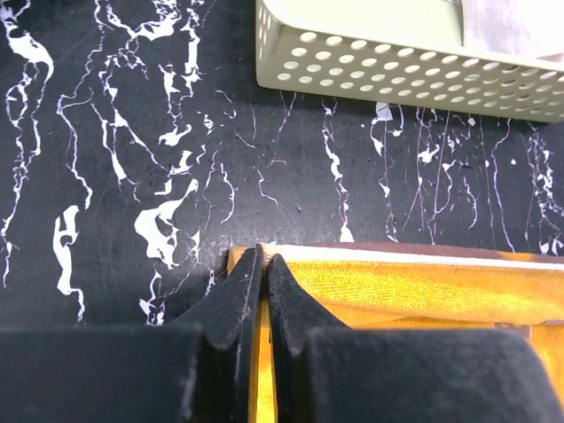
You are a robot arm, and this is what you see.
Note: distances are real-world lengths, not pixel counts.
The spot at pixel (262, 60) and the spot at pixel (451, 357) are 0.232 meters apart.
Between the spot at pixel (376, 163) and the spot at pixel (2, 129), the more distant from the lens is the spot at pixel (376, 163).
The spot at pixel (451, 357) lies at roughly 0.032 meters from the camera.
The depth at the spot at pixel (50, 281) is 0.215 meters.
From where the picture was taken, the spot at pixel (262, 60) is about 0.237 meters away.
